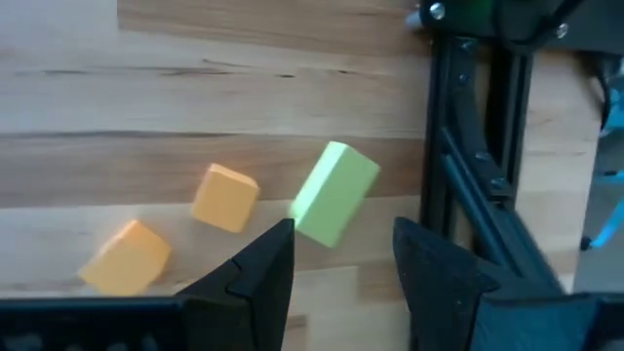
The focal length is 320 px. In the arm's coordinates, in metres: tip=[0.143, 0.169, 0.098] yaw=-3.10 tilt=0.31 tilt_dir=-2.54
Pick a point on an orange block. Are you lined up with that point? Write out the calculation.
Orange block: at (228, 191)
Where the gripper would land: (291, 172)
Error right in the picture ≈ -0.042 m
Error up in the picture ≈ -0.004 m
Picture right, in the arm's axes = (cos(yaw), sin(yaw)) = (cos(-3.10), sin(-3.10)) = (-0.999, -0.042)
Picture up, in the arm's axes = (-sin(yaw), cos(yaw)) = (0.042, -0.999)
Move = error right × picture right + error up × picture up = -0.042 × (-0.999, -0.042) + (-0.004) × (0.042, -0.999) = (0.042, 0.006) m
New position = tip + move = (0.143, 0.169) + (0.042, 0.006) = (0.185, 0.175) m
Distance to move = √(0.042² + 0.006²) = 0.042 m
Lined up (within 0.02 m)? 0.042 ≥ 0.02, so no
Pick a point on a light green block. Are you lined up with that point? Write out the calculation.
Light green block: at (341, 178)
Where the gripper would land: (291, 172)
Error right in the picture ≈ 0.026 m
Error up in the picture ≈ 0.000 m
Picture right, in the arm's axes = (cos(yaw), sin(yaw)) = (cos(-3.10), sin(-3.10)) = (-0.999, -0.042)
Picture up, in the arm's axes = (-sin(yaw), cos(yaw)) = (0.042, -0.999)
Move = error right × picture right + error up × picture up = 0.026 × (-0.999, -0.042) + 0.000 × (0.042, -0.999) = (-0.026, -0.001) m
New position = tip + move = (0.143, 0.169) + (-0.026, -0.001) = (0.117, 0.168) m
Distance to move = √((-0.026)² + (-0.001)²) = 0.026 m
Lined up (within 0.02 m)? 0.026 ≥ 0.02, so no
